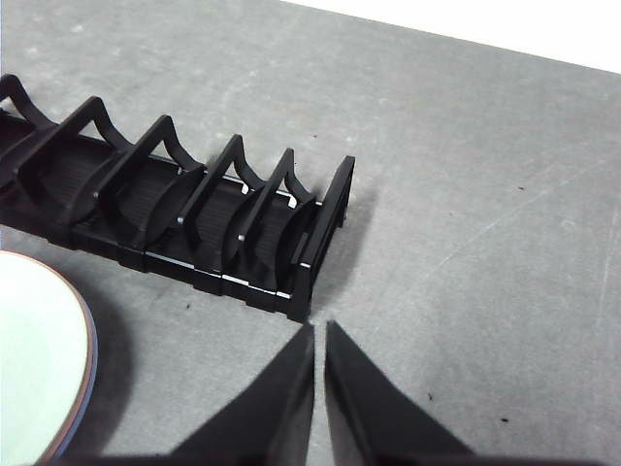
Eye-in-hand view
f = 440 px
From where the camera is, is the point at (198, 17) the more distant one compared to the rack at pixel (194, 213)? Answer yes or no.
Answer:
Yes
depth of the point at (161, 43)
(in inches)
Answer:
Approx. 22.9 inches
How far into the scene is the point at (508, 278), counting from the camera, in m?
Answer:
Approx. 0.386 metres
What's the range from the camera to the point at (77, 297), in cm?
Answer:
Approx. 30.7 centimetres
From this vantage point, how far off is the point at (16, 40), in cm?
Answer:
Approx. 56.2 centimetres
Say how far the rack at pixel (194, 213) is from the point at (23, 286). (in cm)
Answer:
Approx. 14.3 centimetres
